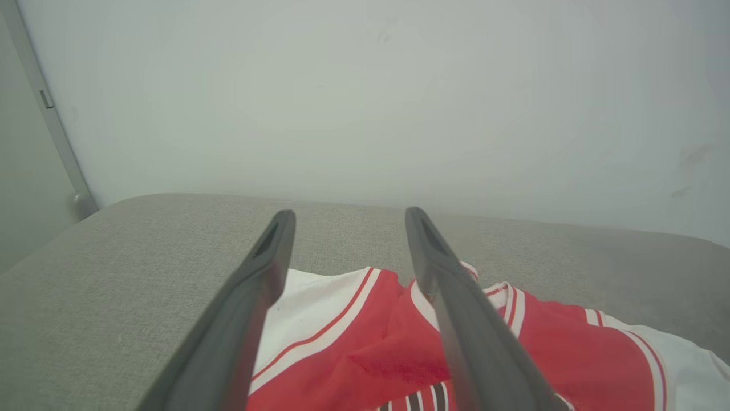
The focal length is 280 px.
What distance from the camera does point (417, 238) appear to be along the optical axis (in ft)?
0.296

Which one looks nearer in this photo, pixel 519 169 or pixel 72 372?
pixel 72 372

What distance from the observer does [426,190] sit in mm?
620

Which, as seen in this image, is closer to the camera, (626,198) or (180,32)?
(180,32)

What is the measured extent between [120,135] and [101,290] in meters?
0.457

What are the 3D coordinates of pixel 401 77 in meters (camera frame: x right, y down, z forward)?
(0.071, -0.220, 0.516)

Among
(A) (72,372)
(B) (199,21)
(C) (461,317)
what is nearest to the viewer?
(C) (461,317)

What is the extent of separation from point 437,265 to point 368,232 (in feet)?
1.003

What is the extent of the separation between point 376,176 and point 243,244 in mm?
333

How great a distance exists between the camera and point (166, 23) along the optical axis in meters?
0.475

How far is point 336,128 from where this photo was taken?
558 millimetres

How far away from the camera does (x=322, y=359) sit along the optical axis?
205 millimetres

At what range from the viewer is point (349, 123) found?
21.79 inches

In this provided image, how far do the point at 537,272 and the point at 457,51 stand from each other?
390 millimetres

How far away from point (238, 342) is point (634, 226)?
3.021ft

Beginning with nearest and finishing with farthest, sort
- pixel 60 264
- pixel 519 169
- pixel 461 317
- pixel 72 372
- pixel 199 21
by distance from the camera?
pixel 461 317
pixel 72 372
pixel 60 264
pixel 199 21
pixel 519 169

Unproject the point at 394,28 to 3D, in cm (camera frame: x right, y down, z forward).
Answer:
(5.5, -29.2, 48.0)

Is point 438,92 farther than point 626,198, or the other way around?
point 626,198

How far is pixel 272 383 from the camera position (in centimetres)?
18.5

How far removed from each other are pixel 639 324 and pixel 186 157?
76.3cm

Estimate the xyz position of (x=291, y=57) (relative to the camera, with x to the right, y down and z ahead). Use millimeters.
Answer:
(-128, -250, 501)

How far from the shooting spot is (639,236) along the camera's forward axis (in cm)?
44.3

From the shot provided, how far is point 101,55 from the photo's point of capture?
498 millimetres
